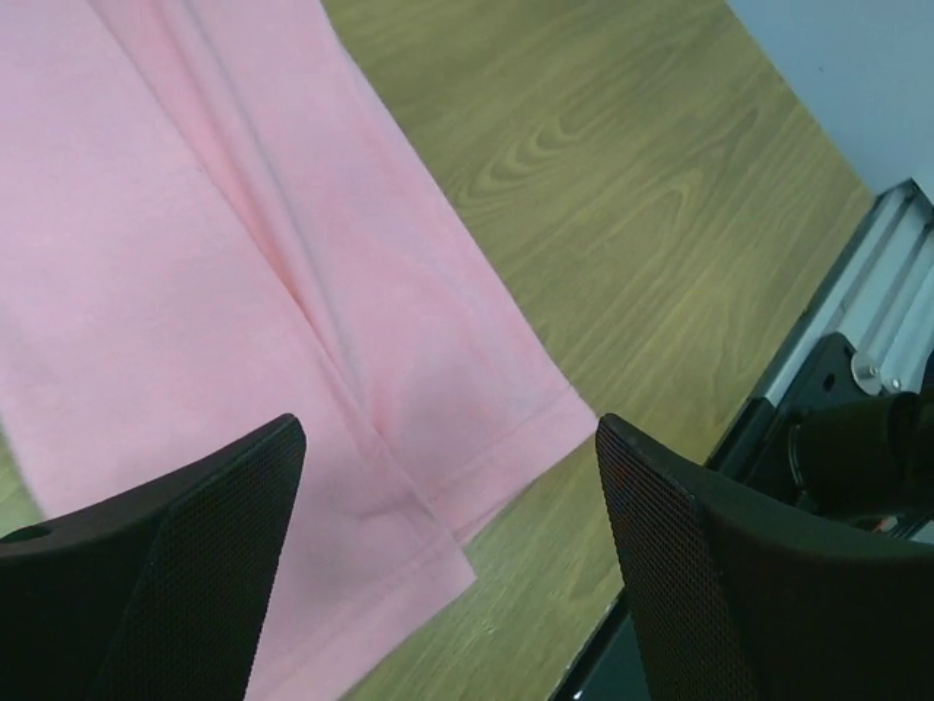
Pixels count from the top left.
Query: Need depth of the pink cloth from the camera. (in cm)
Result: 22.7
